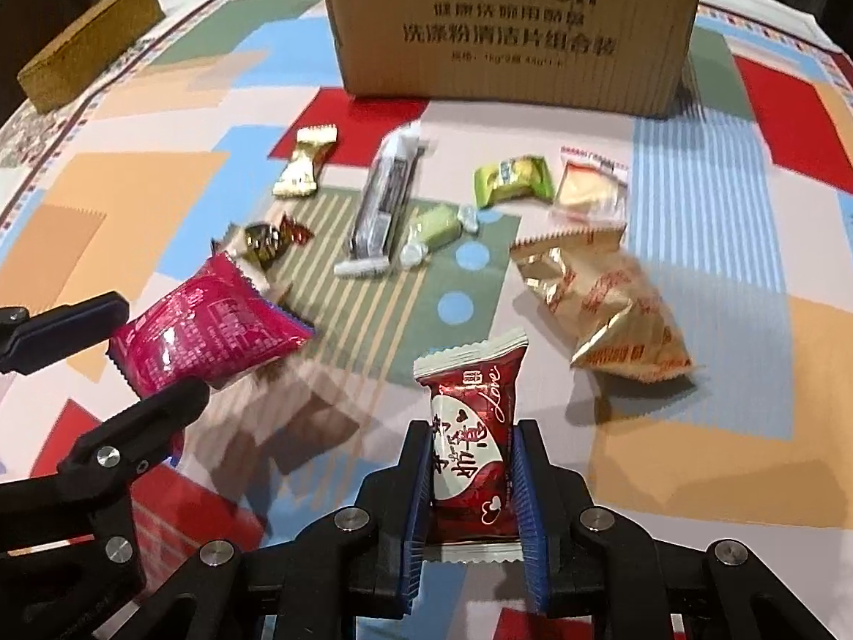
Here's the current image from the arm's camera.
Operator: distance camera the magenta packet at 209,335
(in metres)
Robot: around 0.128m
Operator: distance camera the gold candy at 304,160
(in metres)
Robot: around 0.263m
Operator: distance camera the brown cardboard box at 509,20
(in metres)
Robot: around 0.232m
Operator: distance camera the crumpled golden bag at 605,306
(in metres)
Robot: around 0.170m
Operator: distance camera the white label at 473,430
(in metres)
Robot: around 0.110m
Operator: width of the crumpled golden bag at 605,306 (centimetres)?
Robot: around 4.2cm
